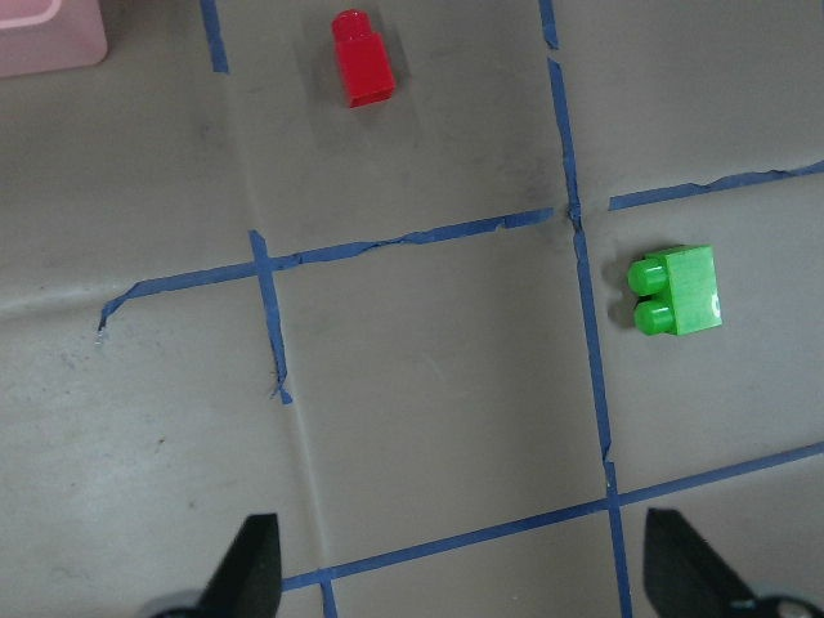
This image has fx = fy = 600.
To check whether a tray fits between them, you run a ruler from the green block at [674, 280] toward the red block at [365, 67]. Which way in the picture does it point, right or left? left
Suppose a straight sweep across the picture passes the green block at [674, 280] and then the red block at [365, 67]. Does it end on the left or right side? left
